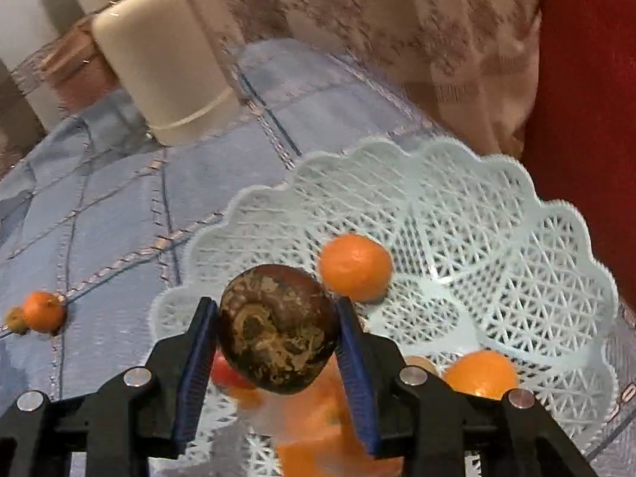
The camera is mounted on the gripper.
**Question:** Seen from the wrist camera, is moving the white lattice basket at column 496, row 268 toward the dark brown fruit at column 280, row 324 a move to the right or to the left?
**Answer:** left

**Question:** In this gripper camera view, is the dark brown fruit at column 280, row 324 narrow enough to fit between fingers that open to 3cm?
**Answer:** no

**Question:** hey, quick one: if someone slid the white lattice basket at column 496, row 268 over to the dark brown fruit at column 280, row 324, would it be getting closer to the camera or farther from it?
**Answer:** closer

